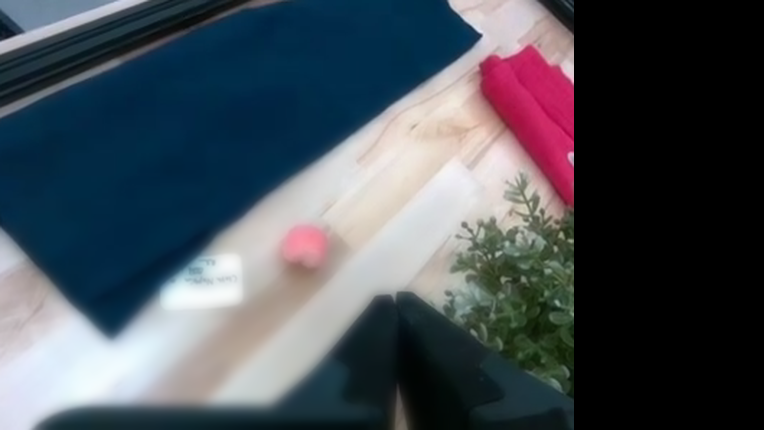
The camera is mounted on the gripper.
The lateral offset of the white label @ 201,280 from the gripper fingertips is 10.4cm left.
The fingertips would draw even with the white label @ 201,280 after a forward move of 16.9cm.
